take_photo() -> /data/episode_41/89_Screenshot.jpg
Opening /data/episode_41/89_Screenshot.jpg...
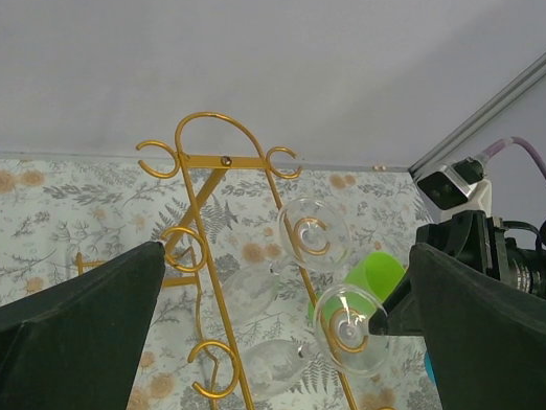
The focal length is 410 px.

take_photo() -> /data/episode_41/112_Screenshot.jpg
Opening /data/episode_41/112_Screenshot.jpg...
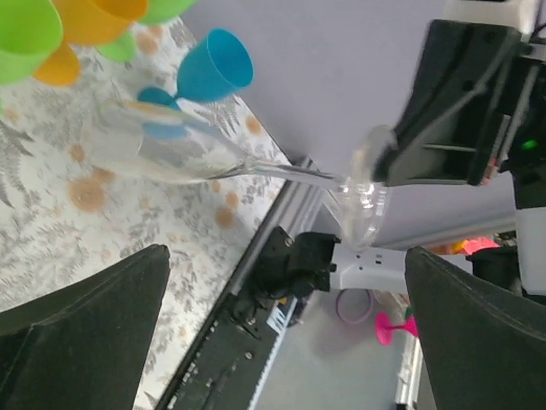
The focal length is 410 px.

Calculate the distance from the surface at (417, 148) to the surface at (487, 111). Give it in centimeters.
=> 5.8 centimetres
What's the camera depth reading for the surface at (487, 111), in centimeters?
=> 25.3 centimetres
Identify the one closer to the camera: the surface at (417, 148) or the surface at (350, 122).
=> The surface at (417, 148)
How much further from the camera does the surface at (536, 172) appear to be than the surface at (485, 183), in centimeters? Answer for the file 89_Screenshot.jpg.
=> 46.5 centimetres
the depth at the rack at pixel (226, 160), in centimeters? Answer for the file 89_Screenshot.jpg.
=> 34.0 centimetres
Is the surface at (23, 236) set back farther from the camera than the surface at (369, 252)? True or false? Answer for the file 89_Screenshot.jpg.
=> False
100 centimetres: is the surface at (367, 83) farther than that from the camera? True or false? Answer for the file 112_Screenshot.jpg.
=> False
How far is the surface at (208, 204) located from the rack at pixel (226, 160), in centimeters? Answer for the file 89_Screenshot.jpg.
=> 38.6 centimetres
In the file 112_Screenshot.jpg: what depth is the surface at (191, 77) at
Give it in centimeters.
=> 53.4 centimetres
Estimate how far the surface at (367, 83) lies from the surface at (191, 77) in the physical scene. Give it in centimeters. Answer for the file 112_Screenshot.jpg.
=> 35.4 centimetres
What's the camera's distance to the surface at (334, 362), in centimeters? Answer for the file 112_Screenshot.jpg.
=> 77.9 centimetres
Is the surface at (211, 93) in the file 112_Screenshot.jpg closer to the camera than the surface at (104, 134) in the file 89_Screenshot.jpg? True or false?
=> True
